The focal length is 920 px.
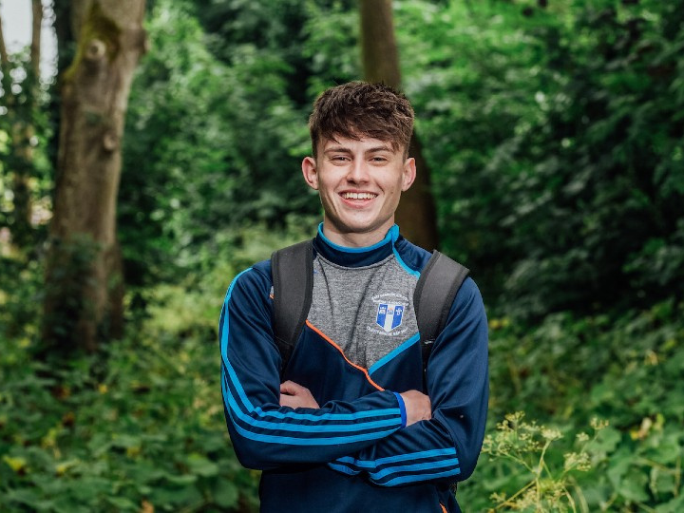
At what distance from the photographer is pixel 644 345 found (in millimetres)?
7871

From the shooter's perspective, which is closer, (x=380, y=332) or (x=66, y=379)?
(x=380, y=332)

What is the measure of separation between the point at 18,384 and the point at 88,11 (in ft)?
14.1

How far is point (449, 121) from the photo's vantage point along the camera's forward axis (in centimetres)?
1343

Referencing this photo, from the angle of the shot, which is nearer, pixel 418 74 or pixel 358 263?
pixel 358 263

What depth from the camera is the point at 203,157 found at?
15.7 meters

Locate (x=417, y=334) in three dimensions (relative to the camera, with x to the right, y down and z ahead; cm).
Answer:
(18, 19, 217)

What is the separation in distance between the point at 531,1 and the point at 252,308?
9414mm

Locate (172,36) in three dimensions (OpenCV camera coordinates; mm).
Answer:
(-3802, -4932, 20637)

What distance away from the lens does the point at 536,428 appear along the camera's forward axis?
2.55 metres

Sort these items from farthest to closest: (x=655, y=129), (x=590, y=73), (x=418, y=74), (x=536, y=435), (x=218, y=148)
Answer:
(x=218, y=148) → (x=418, y=74) → (x=590, y=73) → (x=655, y=129) → (x=536, y=435)

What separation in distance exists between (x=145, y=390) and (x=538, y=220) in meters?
4.68

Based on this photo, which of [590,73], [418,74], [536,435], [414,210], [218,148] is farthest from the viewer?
[218,148]

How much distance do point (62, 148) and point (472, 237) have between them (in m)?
5.69

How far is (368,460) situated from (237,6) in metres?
23.6

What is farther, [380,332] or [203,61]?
[203,61]

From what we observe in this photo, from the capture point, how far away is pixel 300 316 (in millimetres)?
2172

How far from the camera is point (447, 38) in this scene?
14.8 metres

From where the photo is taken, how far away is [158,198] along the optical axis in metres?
13.4

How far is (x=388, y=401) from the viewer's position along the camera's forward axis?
6.82ft

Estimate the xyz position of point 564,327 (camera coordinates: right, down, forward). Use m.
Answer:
(2.52, 0.80, 10.32)

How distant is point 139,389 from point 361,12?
16.8ft

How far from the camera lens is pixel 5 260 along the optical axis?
9.08 metres
